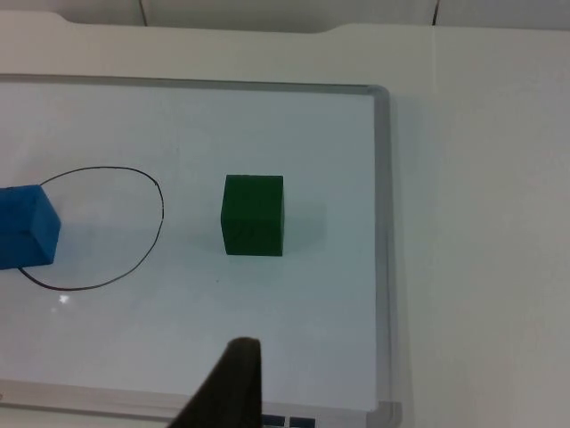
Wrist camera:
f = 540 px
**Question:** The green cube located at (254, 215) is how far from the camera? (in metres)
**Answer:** About 0.429 metres.

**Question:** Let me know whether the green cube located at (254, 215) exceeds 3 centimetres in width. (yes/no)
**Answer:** yes

